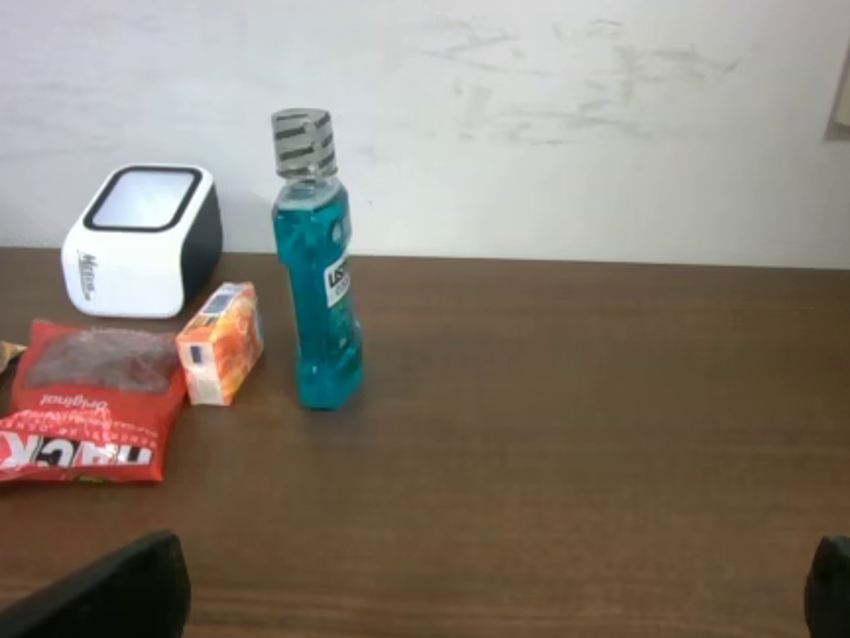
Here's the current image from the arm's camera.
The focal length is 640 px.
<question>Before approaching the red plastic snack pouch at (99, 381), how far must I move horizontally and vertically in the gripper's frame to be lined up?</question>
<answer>23.0 cm left; 10.7 cm down.</answer>
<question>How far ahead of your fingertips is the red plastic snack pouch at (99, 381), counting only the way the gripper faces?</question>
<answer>24.9 cm forward.</answer>
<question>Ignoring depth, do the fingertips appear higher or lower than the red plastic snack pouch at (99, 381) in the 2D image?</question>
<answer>Lower.</answer>
